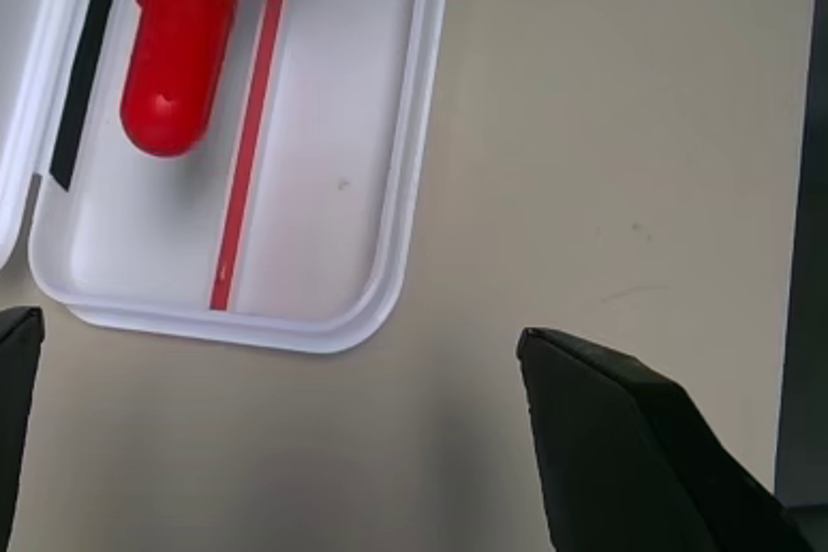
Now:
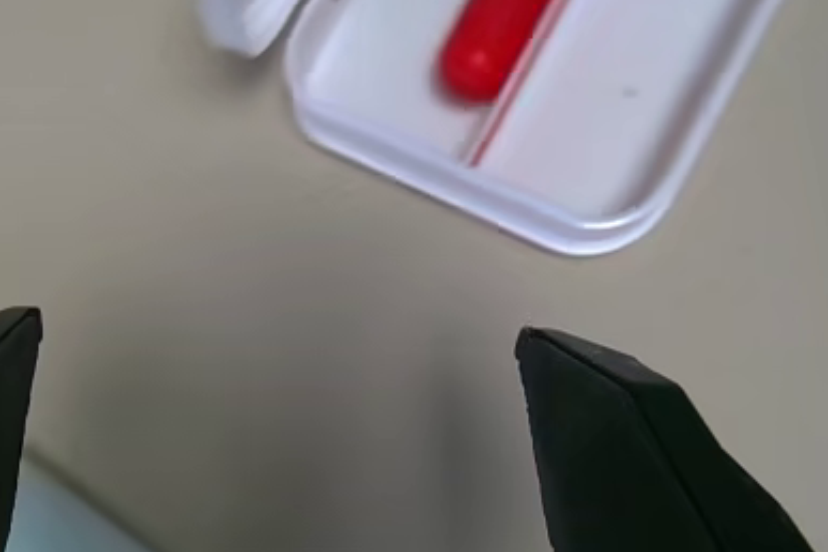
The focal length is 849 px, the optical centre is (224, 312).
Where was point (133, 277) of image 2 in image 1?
out of view
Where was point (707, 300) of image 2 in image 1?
[461, 354]
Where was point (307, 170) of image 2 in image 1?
[92, 352]
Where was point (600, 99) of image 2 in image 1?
[314, 210]
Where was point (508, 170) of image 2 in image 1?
[257, 301]
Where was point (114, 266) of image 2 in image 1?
out of view
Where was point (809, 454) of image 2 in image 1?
hidden
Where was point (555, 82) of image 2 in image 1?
[273, 207]
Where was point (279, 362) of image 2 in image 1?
[122, 536]
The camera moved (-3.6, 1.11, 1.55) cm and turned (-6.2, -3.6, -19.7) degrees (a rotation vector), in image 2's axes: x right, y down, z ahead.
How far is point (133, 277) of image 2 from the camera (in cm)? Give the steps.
Match in image 1: out of view, so can't triangulate
Estimated depth: about 20.0 cm
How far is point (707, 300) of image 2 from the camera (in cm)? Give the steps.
Match in image 1: (461, 354)
Lens distortion: small
Without the rotation = (461, 354) rotated by (6.2, 3.6, 19.7) degrees = (504, 352)
Parallax in x = 504 - 707 = -203 px
Pixels from centre = 504 - 224 = 280 px
Depth = (focal length * move right - pixels from centre * move ahead) / parallax = (849 * (-3.6) - 280 * 1.55) / (-203) = (-3056.4 - 434) / (-203) = -3490.4 / (-203) = 17.2 cm
